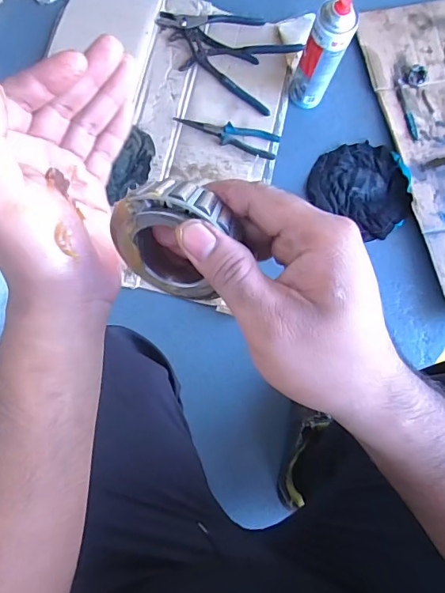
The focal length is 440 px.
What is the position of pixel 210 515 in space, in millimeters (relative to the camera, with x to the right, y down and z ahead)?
(-13, 223, 452)

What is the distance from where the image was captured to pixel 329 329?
0.188m

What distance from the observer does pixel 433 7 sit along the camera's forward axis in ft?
3.080

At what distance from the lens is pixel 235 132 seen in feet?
2.726

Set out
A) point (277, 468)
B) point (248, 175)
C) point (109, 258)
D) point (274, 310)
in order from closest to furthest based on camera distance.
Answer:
1. point (274, 310)
2. point (109, 258)
3. point (277, 468)
4. point (248, 175)

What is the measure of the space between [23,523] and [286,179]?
730 millimetres

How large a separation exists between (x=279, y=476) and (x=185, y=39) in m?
0.838

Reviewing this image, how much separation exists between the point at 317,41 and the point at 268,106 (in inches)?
6.47

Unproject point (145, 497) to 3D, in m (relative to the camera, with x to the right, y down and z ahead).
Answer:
(-0.075, 0.195, 0.429)

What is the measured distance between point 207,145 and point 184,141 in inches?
1.74

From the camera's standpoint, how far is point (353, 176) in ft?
2.755

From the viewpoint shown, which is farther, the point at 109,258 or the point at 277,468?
the point at 277,468

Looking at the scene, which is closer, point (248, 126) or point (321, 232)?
point (321, 232)

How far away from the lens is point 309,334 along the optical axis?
0.617 ft

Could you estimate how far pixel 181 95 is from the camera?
0.862m

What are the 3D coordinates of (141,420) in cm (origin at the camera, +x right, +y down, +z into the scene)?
(-8.9, 13.5, 48.3)

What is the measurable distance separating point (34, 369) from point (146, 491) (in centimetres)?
25.9

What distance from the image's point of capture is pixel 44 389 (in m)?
0.235

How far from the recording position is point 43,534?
249 mm

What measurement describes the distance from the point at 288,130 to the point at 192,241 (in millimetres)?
744

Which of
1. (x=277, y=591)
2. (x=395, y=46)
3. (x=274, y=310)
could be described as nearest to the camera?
(x=274, y=310)

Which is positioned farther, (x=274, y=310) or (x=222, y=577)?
(x=222, y=577)

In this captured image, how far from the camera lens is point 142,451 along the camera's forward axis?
466mm
